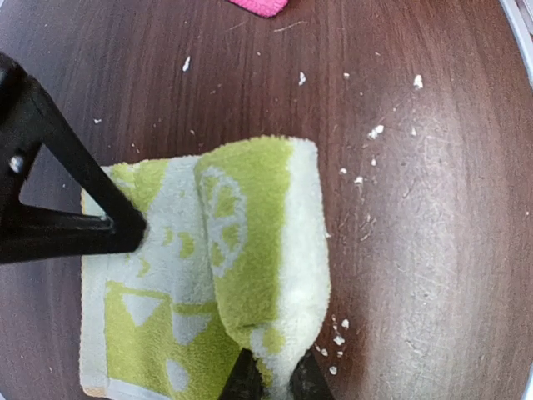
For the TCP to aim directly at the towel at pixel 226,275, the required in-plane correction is 16 mm to the left and 32 mm up.
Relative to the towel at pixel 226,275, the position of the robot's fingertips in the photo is lower.
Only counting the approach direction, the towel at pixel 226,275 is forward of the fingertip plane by 6 mm.
